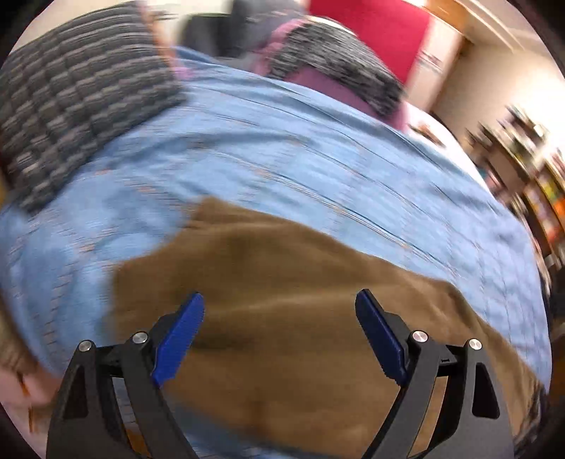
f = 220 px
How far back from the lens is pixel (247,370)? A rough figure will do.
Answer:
6 in.
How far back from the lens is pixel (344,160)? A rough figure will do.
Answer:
17 in.
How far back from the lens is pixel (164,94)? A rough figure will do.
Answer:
14 in.
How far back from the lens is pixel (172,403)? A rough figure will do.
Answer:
5 in.
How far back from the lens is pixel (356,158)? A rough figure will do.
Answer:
18 in.
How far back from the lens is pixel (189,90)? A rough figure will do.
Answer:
20 in.
